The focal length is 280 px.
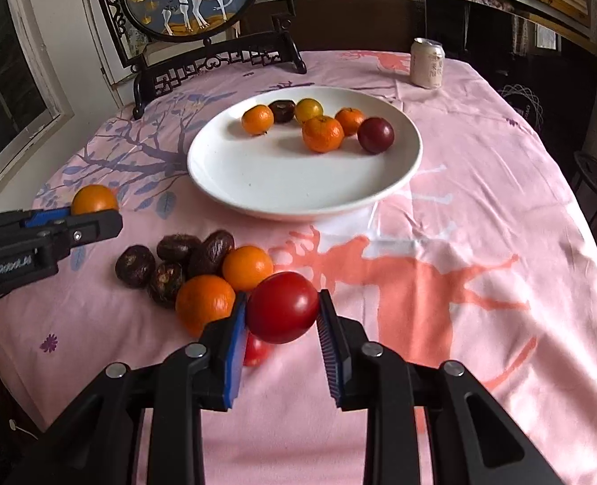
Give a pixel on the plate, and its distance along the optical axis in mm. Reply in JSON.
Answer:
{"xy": [279, 192], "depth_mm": 263}

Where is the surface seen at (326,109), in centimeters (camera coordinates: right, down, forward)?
(4.1, -18.3, 34.8)

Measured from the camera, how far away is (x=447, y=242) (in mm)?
206

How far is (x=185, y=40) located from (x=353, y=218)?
540mm

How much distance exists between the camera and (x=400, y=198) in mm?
249

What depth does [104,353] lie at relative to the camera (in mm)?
178

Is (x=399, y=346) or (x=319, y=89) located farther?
(x=319, y=89)

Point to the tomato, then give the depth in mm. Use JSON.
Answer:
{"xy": [283, 313], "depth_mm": 105}

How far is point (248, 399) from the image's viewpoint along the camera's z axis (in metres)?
0.159

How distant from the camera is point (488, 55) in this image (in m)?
1.604

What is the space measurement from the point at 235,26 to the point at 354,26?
55.3 cm

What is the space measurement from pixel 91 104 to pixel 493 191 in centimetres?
165.1

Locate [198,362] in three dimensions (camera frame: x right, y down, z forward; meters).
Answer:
(-0.028, 0.034, 0.069)

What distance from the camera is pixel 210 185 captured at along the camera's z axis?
0.258 m

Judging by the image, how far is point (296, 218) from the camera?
0.697 ft

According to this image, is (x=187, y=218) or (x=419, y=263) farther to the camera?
(x=187, y=218)

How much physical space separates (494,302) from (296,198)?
0.645 feet

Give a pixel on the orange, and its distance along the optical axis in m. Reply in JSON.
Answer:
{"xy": [94, 199], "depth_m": 0.138}

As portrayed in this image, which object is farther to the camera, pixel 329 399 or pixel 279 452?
pixel 329 399

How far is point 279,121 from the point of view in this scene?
34.3 centimetres

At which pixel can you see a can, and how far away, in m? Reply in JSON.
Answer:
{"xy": [427, 63], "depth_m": 0.371}
